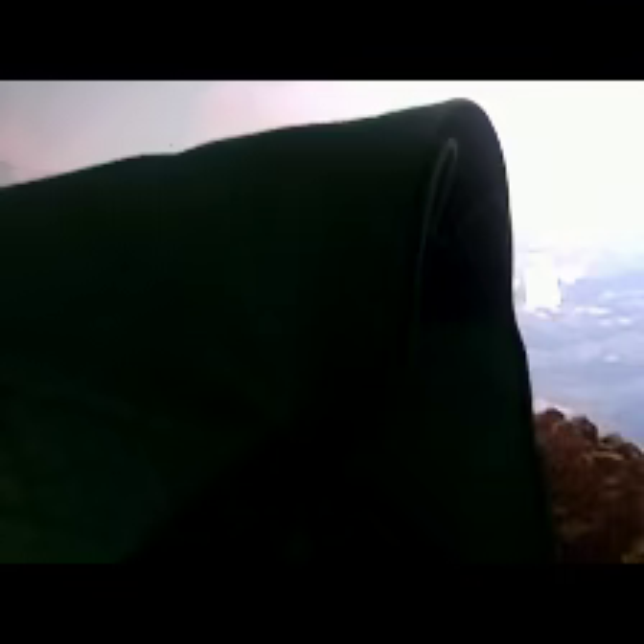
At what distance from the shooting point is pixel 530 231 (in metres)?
0.23

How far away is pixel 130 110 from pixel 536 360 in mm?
216

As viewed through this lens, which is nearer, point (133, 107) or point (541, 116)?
point (541, 116)

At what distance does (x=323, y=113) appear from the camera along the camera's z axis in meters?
0.26

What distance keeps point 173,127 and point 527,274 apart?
17.3 centimetres

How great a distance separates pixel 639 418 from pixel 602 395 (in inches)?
0.56

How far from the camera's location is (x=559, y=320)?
23.8 centimetres

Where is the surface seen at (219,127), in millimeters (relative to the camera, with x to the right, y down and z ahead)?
(-27, -102, 292)

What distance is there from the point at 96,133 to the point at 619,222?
243 mm

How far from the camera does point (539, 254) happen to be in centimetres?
23.3

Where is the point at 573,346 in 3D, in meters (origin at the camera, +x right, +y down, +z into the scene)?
(0.106, -0.004, 0.238)

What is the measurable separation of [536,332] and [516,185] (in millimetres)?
54

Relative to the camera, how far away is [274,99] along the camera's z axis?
0.27 m

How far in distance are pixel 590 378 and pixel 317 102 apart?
149 mm

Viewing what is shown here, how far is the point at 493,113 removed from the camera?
22.4 centimetres

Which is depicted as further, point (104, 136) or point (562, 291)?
point (104, 136)

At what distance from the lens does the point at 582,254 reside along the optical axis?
0.739ft

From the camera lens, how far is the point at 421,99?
239 mm

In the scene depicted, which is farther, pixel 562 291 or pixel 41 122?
pixel 41 122

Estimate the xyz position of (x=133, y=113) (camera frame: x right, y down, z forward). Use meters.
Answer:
(-0.070, -0.116, 0.314)

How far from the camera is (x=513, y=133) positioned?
0.22 m
